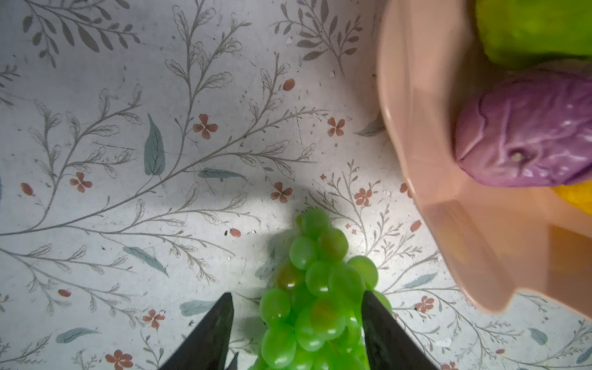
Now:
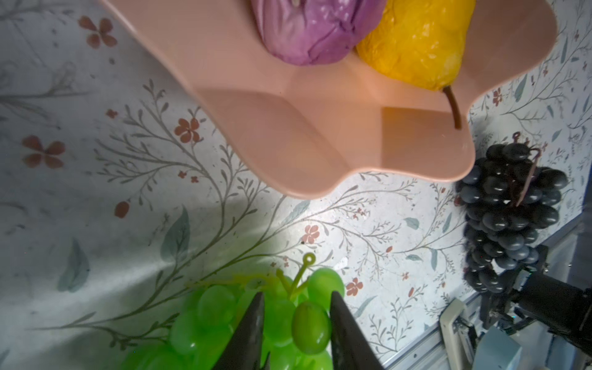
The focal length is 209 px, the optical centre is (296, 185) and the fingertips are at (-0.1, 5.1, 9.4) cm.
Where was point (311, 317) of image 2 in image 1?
out of view
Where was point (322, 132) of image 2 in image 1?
[491, 245]
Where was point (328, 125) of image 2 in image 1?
[495, 235]
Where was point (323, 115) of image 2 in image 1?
[492, 224]
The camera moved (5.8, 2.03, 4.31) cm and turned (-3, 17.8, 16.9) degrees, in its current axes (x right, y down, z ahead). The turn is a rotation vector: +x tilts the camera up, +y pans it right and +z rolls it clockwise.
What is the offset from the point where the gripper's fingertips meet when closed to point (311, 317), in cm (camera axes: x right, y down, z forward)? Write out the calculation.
Match in image 1: out of view, so can't triangulate
Depth ≈ 8.4 cm
Right of the camera ≈ 0.6 cm
Down from the camera ≈ 5.0 cm
From the fingertips = (right, down, depth) - fingertips = (0.6, 5.0, 8.4) - (-0.1, 5.1, 9.4) = (0.7, -0.1, -1.0) cm
Would closing now pinch that exact spot? yes
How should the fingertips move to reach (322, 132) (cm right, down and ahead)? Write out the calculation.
Match in image 1: (491, 245)
Lens distortion: small
With the camera's turn undone = (491, 245) rotated by (3, -17.8, -16.9) degrees = (399, 184)
Parallax in x = 399 - 322 = 77 px
Pixels from centre = 399 - 296 = 103 px
Depth = (focal length · move right - pixels from centre · move ahead) / parallax = (209 · 5.8 - 103 · 4.31) / 77 = (1212.2 - 443.93) / 77 = 768.27 / 77 = 10.0 cm
Right of the camera ≈ 1.3 cm
Down from the camera ≈ -2.3 cm
From the fingertips = (right, down, depth) - fingertips = (1.3, -2.3, 10.0) - (-0.1, 5.1, 9.4) = (1.4, -7.4, 0.6) cm
Would closing now pinch that exact spot? no
